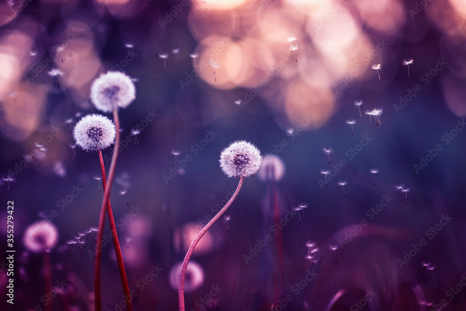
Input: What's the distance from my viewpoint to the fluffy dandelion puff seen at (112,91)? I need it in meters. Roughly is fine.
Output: 0.32 m
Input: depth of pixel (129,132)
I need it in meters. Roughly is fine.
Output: 0.43 m
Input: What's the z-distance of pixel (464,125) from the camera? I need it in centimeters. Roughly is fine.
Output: 41 cm
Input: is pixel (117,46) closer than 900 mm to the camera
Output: Yes
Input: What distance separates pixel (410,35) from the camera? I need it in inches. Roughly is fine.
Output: 17 in
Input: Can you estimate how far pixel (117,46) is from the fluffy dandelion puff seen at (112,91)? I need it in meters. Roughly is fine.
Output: 0.16 m
